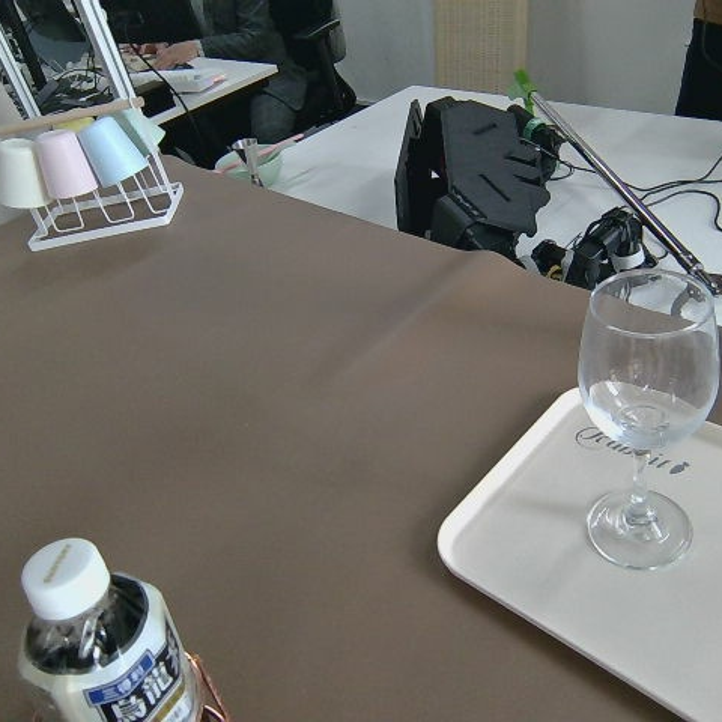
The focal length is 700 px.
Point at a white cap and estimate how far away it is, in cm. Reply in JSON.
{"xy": [66, 578], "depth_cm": 28.3}
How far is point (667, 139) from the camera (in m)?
1.24
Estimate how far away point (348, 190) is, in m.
1.30
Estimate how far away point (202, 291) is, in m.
0.89
